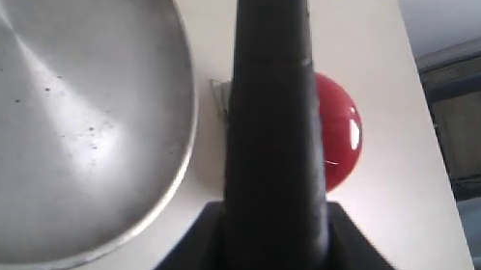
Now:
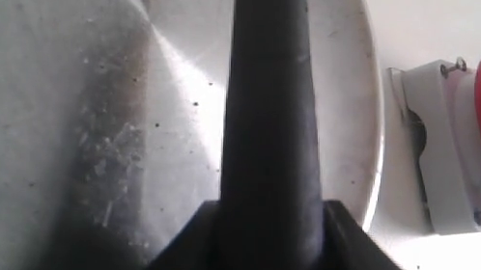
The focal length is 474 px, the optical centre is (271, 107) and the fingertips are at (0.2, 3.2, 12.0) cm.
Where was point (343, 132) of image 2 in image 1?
[166, 118]
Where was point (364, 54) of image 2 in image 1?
[184, 65]
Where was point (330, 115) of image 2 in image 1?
[157, 106]
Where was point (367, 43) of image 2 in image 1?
[186, 58]
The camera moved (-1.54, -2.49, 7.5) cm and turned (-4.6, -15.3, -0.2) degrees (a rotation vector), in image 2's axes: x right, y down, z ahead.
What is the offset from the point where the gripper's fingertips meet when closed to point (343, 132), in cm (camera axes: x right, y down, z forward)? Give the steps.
Match in image 1: (166, 118)
Lens distortion: small
With the camera's turn undone = (166, 118) rotated by (4.6, 15.3, 0.2) degrees = (294, 80)
Parallax in y = 80 - 132 = -52 px
Pixels from centre = 80 - 107 = -27 px
Depth = (focal length * move down - pixels from centre * move ahead) / parallax = (474 * (-2.49) - (-27) * 7.5) / (-52) = (-1180.26 - (-202.5)) / (-52) = -977.76 / (-52) = 18.8 cm
Right of the camera = (x - centre x) * depth / focal length = (343 - 271) * 18.8 / 474 = 2.9 cm
Down from the camera = (y - centre y) * depth / focal length = (132 - 107) * 18.8 / 474 = 1.0 cm
From the fingertips = (right, down, depth) - fingertips = (2.9, 1.0, 18.8) - (0.2, 3.2, 12.0) = (2.7, -2.2, 6.8) cm
If I closed now, would that point be between the fingertips? no
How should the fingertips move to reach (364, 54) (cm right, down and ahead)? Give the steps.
Match in image 1: (184, 65)
Lens distortion: small
With the camera's turn undone = (184, 65) rotated by (4.6, 15.3, 0.2) degrees = (312, 27)
Parallax in x = 312 - 364 = -52 px
Pixels from centre = 312 - 271 = 41 px
Depth = (focal length * move right - pixels from centre * move ahead) / parallax = (474 * (-1.54) - 41 * 7.5) / (-52) = (-729.96 - 307.5) / (-52) = -1037.46 / (-52) = 20.0 cm
Right of the camera = (x - centre x) * depth / focal length = (364 - 271) * 20.0 / 474 = 3.9 cm
Down from the camera = (y - centre y) * depth / focal length = (54 - 107) * 20.0 / 474 = -2.2 cm
From the fingertips = (right, down, depth) - fingertips = (3.9, -2.2, 20.0) - (0.2, 3.2, 12.0) = (3.7, -5.4, 8.0) cm
If I closed now, would that point be between the fingertips? no
